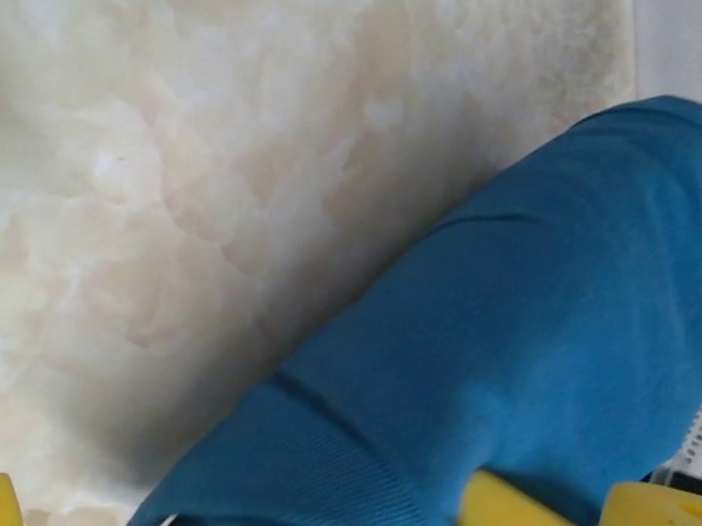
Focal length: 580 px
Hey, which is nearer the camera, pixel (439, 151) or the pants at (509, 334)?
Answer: The pants at (509, 334), it seems.
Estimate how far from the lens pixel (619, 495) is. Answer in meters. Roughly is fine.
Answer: I'd estimate 0.09 meters.
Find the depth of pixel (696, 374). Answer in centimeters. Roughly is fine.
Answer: It's roughly 25 centimeters from the lens.
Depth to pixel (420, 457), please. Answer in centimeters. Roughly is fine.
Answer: It's 16 centimeters away.
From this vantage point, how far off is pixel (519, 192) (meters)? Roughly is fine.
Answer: Roughly 0.23 meters.
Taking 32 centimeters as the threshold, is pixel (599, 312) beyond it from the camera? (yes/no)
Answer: No.
